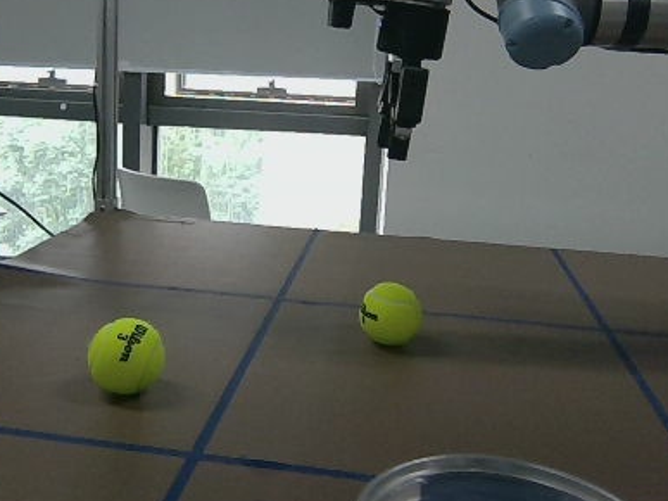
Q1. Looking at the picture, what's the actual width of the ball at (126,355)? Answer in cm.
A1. roughly 7 cm

